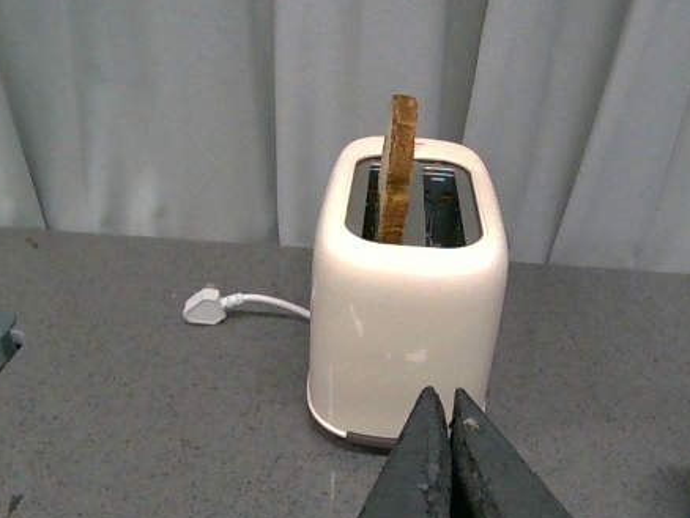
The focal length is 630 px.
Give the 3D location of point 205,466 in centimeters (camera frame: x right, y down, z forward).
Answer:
(-10.0, 14.9, 44.7)

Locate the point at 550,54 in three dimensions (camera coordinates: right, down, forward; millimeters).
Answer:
(193, -191, 588)

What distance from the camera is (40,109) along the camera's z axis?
68.9cm

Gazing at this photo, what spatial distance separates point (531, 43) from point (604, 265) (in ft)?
0.888

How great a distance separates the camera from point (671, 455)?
462 mm

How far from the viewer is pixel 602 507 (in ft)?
1.376

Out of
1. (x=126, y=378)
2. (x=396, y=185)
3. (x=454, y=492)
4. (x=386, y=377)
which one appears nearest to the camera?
(x=454, y=492)

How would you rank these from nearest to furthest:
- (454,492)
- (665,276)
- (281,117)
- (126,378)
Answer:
(454,492) → (126,378) → (281,117) → (665,276)

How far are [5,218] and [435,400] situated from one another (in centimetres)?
77.4

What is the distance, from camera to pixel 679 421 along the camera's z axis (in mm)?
494

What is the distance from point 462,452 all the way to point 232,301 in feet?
1.725

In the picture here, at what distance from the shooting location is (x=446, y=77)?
618 mm

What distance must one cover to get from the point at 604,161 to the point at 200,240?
45.0cm

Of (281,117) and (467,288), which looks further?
(281,117)

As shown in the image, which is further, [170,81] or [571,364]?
[170,81]

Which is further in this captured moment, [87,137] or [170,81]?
[87,137]

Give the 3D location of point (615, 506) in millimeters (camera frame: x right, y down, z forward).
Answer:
(190, 173, 421)

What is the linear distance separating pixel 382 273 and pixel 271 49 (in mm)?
333

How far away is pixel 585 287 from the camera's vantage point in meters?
0.671

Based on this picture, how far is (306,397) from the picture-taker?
512mm

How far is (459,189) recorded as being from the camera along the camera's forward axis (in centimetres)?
47.1

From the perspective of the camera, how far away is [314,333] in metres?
0.434

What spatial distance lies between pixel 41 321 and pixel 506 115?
0.484 m
